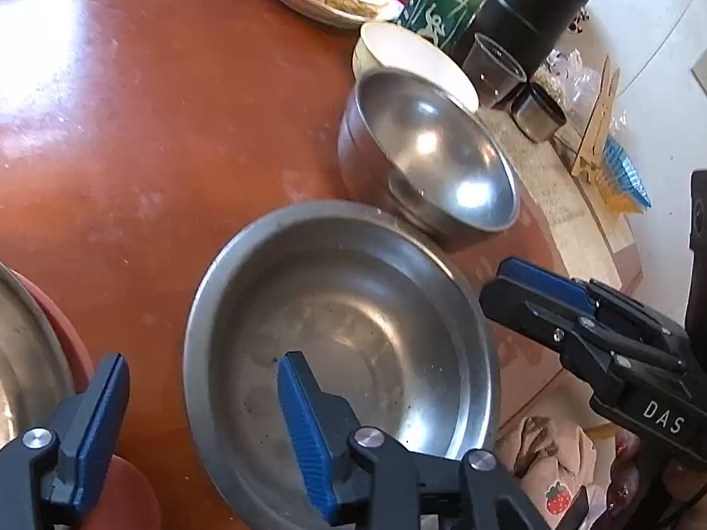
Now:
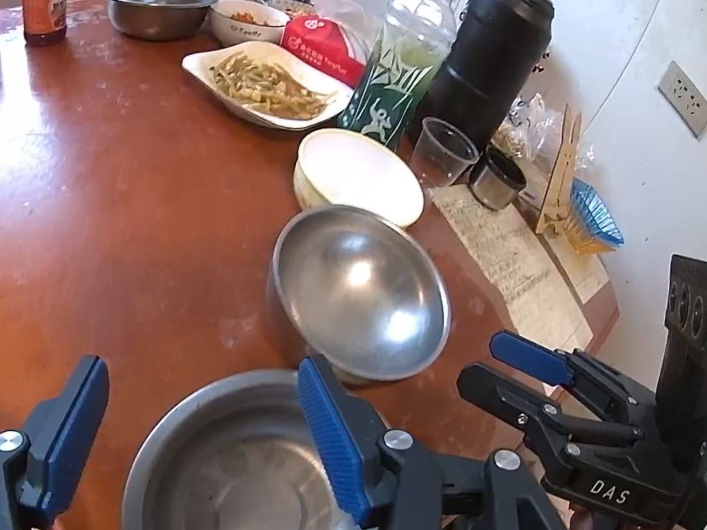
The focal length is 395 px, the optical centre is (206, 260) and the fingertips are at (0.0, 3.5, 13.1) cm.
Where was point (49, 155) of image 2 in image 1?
[96, 22]
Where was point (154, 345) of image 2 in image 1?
[213, 185]
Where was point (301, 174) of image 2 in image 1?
[364, 51]
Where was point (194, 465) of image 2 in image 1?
[255, 318]
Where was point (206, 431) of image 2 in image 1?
[267, 278]
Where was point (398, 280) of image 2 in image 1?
[465, 153]
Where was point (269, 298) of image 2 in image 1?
[344, 139]
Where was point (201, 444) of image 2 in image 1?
[263, 294]
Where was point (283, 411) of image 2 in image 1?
[354, 256]
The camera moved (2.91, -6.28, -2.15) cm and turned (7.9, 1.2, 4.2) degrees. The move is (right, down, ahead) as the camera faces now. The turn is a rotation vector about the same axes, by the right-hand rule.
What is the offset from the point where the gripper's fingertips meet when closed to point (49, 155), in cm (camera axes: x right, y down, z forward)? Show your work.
Match in image 1: (96, 22)
Lens distortion: too large to triangulate
Depth by eye ≈ 32.0 cm
Right of the camera ≈ -13.9 cm
Down from the camera ≈ -9.2 cm
From the fingertips = (right, down, depth) - fingertips = (-13.9, -9.2, 32.0) - (0.0, 3.5, 13.1) = (-13.9, -12.7, 18.9) cm
Is that point where the fingertips would close? no
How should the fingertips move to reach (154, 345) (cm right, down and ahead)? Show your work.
Match in image 1: (213, 185)
Lens distortion: small
With the camera's turn undone = (213, 185) rotated by (-7.9, -1.2, -4.2) degrees = (201, 240)
Shift in y = 240 - 345 = -105 px
Pixels from centre = 240 - 260 = -20 px
Depth = (focal length · move down - pixels from centre · move ahead) / shift = (395 · (-6.28) - (-20) · (-2.15)) / (-105) = (-2480.6 - 43) / (-105) = -2523.6 / (-105) = 24.0 cm
Right of the camera = (x - centre x) · depth / focal length = (154 - 206) · 24.0 / 395 = -3.2 cm
Down from the camera = (y - centre y) · depth / focal length = (345 - 260) · 24.0 / 395 = 5.2 cm
From the fingertips = (right, down, depth) - fingertips = (-3.2, 5.2, 24.0) - (0.0, 3.5, 13.1) = (-3.2, 1.7, 10.9) cm
Is that point where the fingertips would close? no
